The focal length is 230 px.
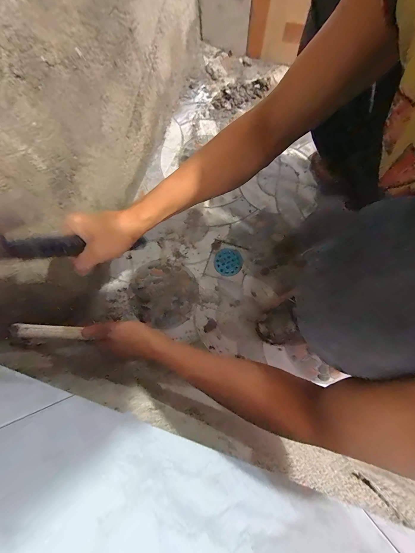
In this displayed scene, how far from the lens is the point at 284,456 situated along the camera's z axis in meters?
0.306

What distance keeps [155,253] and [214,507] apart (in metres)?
0.513

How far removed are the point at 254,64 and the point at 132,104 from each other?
1.564ft

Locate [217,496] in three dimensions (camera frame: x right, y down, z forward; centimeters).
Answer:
(0.7, 15.7, 16.2)

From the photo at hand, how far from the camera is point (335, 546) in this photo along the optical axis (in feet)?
0.503

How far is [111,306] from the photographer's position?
0.556 metres

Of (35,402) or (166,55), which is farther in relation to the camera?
(166,55)

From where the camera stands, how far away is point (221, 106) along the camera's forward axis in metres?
0.685

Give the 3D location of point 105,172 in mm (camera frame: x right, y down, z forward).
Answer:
(-214, -220, 478)

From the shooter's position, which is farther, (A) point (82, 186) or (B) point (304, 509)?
(A) point (82, 186)

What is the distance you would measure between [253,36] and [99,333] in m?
0.901

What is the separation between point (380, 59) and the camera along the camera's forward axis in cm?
25.6

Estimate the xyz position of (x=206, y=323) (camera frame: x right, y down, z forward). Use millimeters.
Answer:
(-2, 116, 557)

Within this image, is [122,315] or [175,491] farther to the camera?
[122,315]

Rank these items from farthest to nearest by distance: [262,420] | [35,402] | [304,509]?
[262,420]
[35,402]
[304,509]

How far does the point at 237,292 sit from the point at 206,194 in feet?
0.937

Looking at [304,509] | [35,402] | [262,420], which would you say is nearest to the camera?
[304,509]

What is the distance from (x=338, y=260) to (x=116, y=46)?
2.012ft

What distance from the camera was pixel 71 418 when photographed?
198 mm

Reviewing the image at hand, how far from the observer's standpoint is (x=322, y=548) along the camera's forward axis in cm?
14.8

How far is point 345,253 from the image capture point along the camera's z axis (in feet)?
1.746

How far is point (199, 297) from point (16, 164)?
0.413 meters

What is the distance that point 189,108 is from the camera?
679 millimetres
